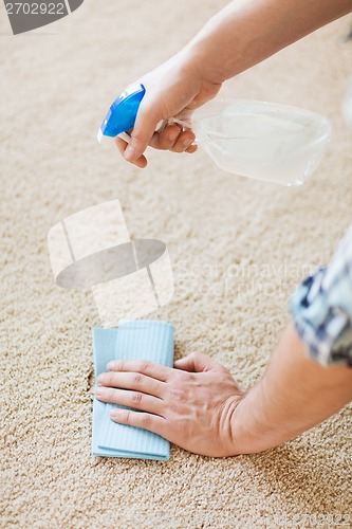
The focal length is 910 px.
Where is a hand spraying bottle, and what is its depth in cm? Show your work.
Location: (242, 135)
Edges: (109, 110), (325, 150)
Size in the image = √((325 - 109)² + (150 - 110)²) = 220 px
Actual size ≈ 24.3 cm
Distance = focal length · actual size / size in the image = 910 · 24.3 / 220 = 100.5 cm
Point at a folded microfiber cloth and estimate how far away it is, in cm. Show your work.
Location: (129, 349)
Edges: (122, 456), (135, 320)
Size in the image = √((135 - 122)² + (456 - 320)²) = 137 px
Actual size ≈ 15.3 cm
Distance = focal length · actual size / size in the image = 910 · 15.3 / 137 = 101.6 cm
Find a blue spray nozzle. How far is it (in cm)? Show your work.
Location: (122, 112)
Edges: (98, 141), (142, 85)
Size in the image = √((142 - 98)² + (141 - 85)²) = 71 px
Actual size ≈ 7.2 cm
Distance = focal length · actual size / size in the image = 910 · 7.2 / 71 = 92.3 cm
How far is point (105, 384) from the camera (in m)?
0.99
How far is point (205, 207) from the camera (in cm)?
118.5
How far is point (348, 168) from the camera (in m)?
1.24
